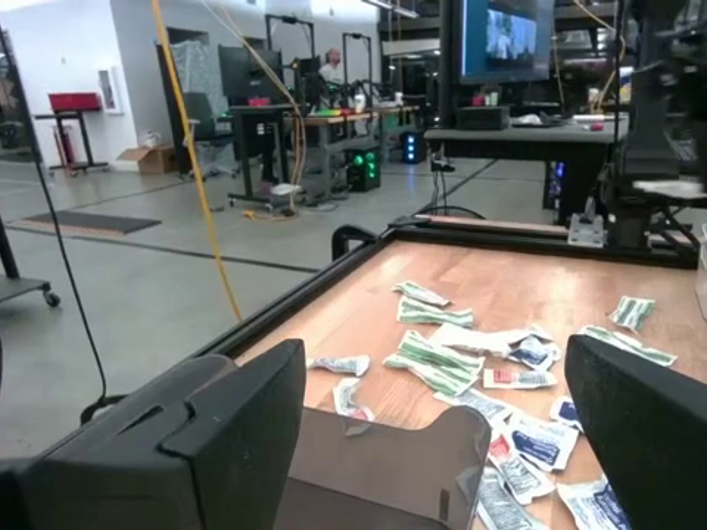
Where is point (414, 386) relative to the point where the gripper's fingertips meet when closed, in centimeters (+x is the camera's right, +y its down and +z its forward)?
(3.4, 8.4, 29.5)

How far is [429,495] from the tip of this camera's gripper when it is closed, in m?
0.220

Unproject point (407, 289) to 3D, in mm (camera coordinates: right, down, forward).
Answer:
(69, 31, 598)

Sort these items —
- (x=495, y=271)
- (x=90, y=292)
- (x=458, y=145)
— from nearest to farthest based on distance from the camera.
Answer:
(x=495, y=271) → (x=458, y=145) → (x=90, y=292)

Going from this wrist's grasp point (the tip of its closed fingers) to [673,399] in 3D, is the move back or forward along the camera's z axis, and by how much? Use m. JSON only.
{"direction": "back", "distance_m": 0.039}

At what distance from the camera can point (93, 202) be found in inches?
186.18

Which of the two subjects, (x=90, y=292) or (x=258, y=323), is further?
(x=90, y=292)

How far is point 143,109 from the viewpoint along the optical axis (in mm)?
5247

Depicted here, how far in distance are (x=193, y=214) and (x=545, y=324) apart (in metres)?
4.083

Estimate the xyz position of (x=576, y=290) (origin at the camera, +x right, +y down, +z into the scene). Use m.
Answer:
(0.278, 0.032, 0.574)

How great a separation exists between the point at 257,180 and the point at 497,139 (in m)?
4.107

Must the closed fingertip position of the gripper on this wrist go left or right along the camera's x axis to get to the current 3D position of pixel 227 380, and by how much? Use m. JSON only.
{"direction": "left", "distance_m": 0.040}

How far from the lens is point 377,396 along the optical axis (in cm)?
39.3

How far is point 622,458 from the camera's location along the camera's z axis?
0.082 m

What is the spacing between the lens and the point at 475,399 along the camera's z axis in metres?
0.380

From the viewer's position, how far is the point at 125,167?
18.194ft

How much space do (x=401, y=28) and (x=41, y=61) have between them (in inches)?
148.48

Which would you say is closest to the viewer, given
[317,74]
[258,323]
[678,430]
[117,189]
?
[678,430]

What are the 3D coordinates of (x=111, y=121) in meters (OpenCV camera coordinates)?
(-2.576, -1.533, 5.280)

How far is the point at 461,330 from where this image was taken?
0.489 metres

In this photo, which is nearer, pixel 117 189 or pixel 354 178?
pixel 354 178

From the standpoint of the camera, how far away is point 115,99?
16.906 ft

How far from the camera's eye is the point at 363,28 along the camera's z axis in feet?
15.880

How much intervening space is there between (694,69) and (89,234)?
4.179 m

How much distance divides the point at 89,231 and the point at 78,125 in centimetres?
208.6
